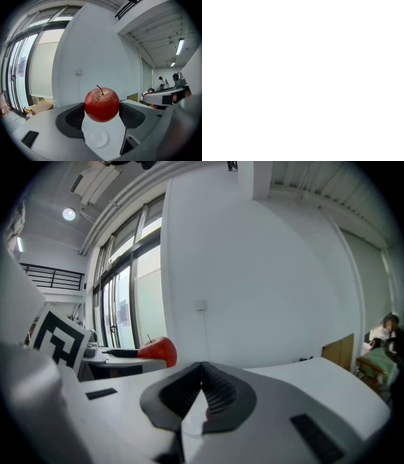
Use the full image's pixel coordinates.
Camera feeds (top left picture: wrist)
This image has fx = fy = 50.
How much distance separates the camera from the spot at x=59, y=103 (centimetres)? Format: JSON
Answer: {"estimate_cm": 48.4}
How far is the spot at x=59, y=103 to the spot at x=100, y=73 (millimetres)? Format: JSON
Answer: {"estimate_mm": 732}
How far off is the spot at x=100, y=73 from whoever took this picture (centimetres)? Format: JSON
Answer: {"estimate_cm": 73.7}
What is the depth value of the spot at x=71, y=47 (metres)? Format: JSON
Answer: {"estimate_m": 0.536}
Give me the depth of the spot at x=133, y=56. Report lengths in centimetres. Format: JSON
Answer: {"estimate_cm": 119.8}
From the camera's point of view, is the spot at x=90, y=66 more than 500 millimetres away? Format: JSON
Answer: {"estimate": true}
